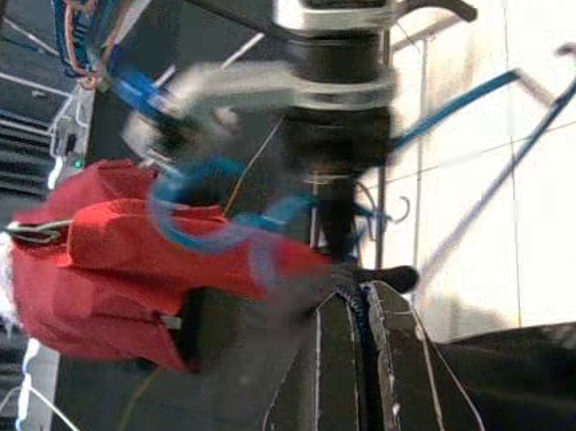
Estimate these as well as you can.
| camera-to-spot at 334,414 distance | 7 cm. |
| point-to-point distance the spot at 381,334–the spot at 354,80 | 23 cm. |
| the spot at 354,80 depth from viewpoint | 30 cm. |
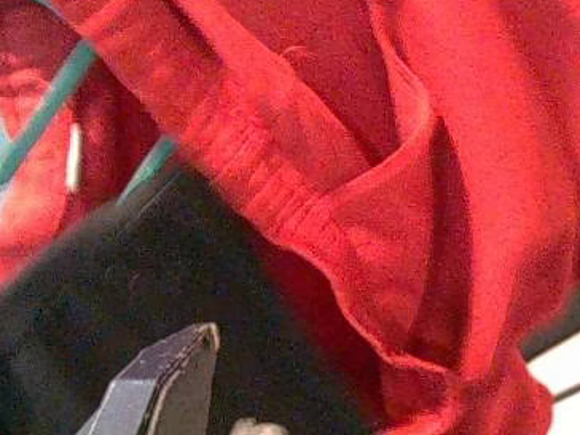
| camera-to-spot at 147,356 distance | 10 cm. |
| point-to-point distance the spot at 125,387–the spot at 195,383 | 1 cm. |
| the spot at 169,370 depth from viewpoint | 9 cm. |
